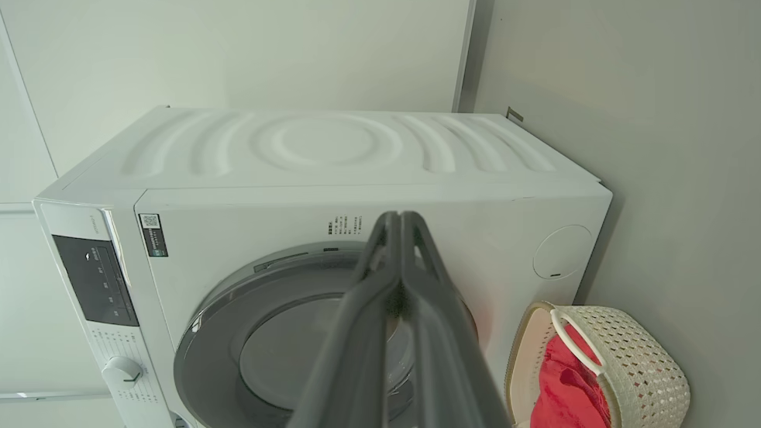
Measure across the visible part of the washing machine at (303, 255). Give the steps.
True span ~ 73.8 cm
Opposite edges: (84, 330), (574, 163)
Span in pixels = sqrt((574 - 84)**2 + (330 - 163)**2) = 518 px
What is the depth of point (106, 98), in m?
0.906
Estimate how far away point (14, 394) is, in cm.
119.1
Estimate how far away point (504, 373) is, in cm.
68.2
